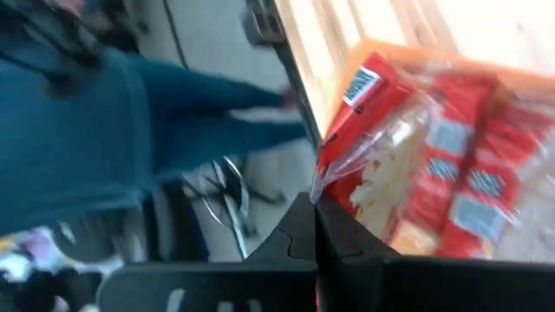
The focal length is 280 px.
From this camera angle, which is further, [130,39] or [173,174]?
[130,39]

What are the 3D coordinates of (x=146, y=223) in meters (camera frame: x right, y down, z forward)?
(-0.609, 0.290, 1.255)

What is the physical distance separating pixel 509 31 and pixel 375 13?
12.7cm

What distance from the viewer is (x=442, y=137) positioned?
9.42 inches

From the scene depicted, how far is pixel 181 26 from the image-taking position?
6.830ft

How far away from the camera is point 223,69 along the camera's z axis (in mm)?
1781

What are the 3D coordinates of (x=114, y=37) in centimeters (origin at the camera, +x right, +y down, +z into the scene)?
(-146.4, -106.4, 244.1)

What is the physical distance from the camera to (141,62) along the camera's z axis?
73.9 cm

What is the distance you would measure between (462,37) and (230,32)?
1.654m

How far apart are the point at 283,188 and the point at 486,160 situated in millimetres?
1347

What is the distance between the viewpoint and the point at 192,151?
809 millimetres

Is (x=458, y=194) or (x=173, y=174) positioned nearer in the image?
(x=458, y=194)

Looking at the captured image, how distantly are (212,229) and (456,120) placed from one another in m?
2.100

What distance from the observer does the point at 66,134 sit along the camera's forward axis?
1.903ft

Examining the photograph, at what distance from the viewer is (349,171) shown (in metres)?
0.108

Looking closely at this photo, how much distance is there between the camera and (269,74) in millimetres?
1506

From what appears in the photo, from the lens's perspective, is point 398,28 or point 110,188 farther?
point 110,188
